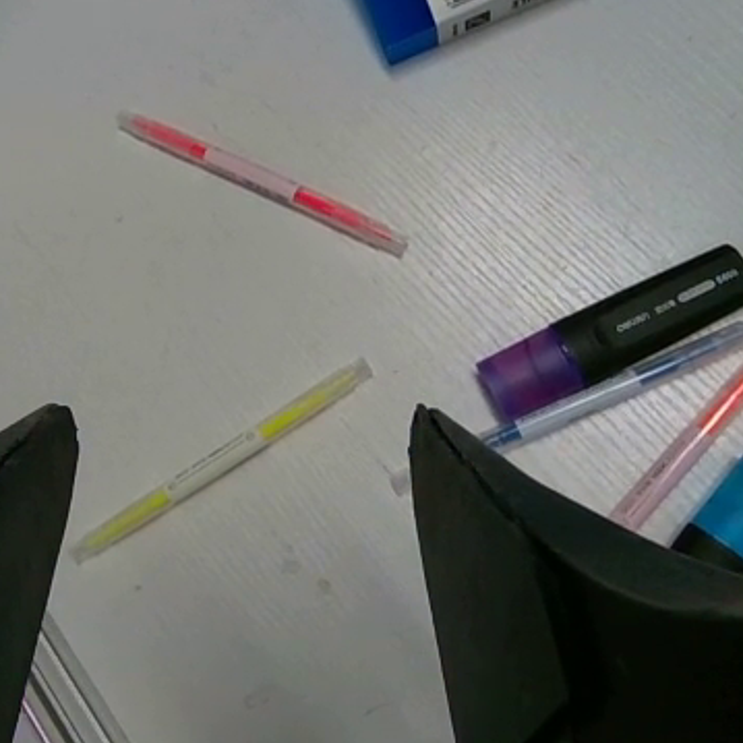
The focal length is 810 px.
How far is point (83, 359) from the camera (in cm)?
37.6
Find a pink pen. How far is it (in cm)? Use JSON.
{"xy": [218, 160], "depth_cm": 37.3}
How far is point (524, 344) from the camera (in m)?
0.313
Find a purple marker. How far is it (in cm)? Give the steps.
Position in the image: (580, 350)
Endpoints: (604, 300), (634, 362)
Span in the image = sqrt((634 - 604)^2 + (362 - 300)^2) = 69 px
True span ≈ 2.5 cm
Depth = focal length * true span / span in the image = 810 * 2.5 / 69 = 29.3 cm
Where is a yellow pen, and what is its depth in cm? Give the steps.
Position in the image: (342, 381)
Endpoints: (75, 556), (367, 366)
Span in the image = sqrt((367 - 75)^2 + (556 - 366)^2) = 348 px
True span ≈ 15.3 cm
Depth = focal length * true span / span in the image = 810 * 15.3 / 348 = 35.6 cm
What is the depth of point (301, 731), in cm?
31.9
